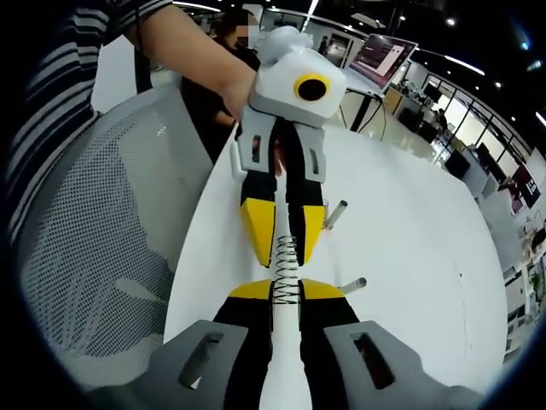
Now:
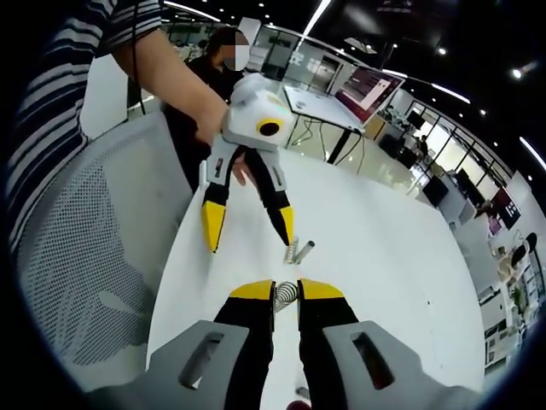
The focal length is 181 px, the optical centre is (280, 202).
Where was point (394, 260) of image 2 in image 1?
[427, 227]
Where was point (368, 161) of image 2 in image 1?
[389, 134]
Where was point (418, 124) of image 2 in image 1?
[435, 97]
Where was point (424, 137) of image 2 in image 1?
[442, 110]
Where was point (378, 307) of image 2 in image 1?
[415, 277]
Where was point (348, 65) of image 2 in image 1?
[358, 40]
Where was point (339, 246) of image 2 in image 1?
[371, 211]
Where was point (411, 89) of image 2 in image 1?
[425, 62]
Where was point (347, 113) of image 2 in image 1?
[365, 81]
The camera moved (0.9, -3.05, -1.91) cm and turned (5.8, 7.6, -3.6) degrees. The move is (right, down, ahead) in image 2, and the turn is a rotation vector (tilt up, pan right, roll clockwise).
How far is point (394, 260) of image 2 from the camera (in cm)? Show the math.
Same point in image 1: (427, 227)
Lens distortion: too large to triangulate
Estimated depth ~ 37.5 cm
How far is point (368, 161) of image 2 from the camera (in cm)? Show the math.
Same point in image 1: (389, 134)
Lens distortion: too large to triangulate
Estimated depth ~ 313.8 cm
